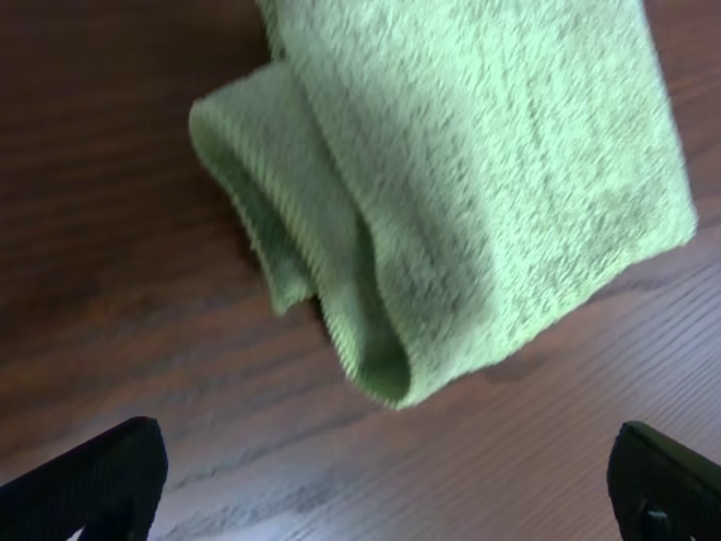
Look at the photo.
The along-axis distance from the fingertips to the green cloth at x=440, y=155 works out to 5 cm.
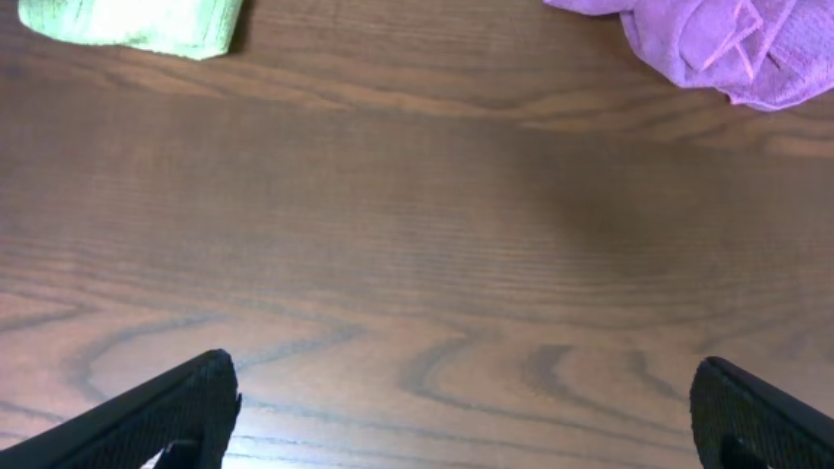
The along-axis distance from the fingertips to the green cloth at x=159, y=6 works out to 33 cm.
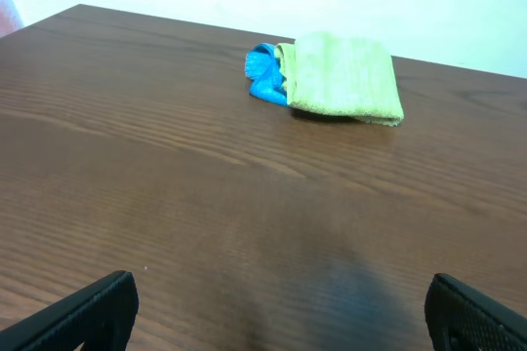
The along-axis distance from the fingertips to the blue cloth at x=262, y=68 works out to 38 cm.
